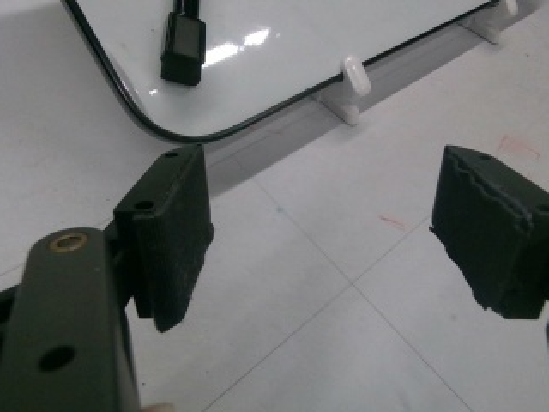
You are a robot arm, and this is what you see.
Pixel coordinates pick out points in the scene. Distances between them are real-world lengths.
Prompt: Tell me how far it is between pixel [275, 277] and pixel [541, 117]. A rough figure will do.
Response: About 22 cm

Prompt: Tell me how far it is between pixel [405, 390] and pixel [494, 315]. A rough figure will do.
Response: About 6 cm

Prompt: Tell me how far it is between pixel [326, 320] and pixel [256, 242]. A rough figure will do.
Response: About 5 cm

Prompt: Pixel [275, 277] closer than 20 cm to the lens? Yes or no?
Response: Yes

